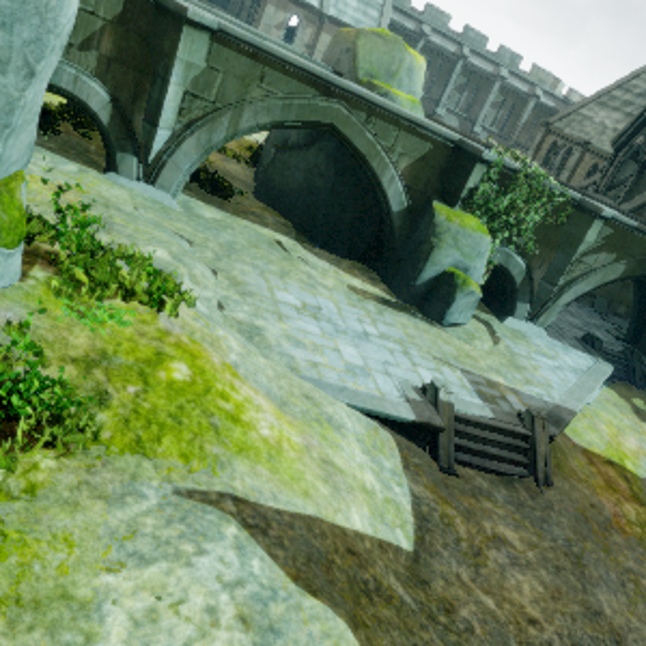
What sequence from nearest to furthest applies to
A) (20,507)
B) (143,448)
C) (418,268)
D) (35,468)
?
(20,507)
(35,468)
(143,448)
(418,268)

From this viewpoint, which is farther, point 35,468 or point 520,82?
point 520,82

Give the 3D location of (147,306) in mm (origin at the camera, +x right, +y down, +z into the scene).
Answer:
(-2973, -154, 12381)

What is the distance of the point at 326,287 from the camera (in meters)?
21.1

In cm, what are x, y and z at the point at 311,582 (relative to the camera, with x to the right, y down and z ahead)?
(-15, 337, 847)

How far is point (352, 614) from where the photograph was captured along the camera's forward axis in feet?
27.7

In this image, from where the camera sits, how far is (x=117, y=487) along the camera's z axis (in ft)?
26.9

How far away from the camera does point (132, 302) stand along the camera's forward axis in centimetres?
1229

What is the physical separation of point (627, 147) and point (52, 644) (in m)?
36.6

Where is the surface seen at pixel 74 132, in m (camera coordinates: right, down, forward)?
(-7.73, -5.66, 24.05)

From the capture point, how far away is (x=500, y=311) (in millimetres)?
26607

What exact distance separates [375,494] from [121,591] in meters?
6.12

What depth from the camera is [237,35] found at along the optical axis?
20654 mm

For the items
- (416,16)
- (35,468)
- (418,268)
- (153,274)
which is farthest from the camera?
(416,16)

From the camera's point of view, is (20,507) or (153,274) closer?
(20,507)

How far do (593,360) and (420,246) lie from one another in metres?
9.16

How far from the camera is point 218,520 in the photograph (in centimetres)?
831

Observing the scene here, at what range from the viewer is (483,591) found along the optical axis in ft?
39.4

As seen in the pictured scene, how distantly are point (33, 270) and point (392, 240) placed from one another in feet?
46.1

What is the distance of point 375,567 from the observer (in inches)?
405

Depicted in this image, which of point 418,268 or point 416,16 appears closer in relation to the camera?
point 418,268

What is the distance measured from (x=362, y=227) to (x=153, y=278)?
13264 millimetres

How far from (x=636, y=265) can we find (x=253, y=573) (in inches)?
904
